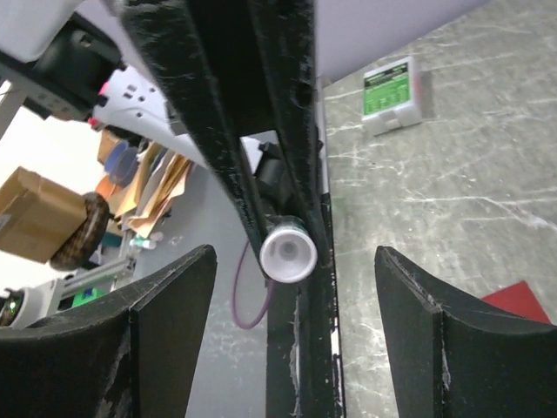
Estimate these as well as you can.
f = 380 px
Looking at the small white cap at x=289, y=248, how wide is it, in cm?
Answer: 2.0 cm.
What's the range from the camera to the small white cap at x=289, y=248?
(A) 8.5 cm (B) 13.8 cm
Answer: (B) 13.8 cm
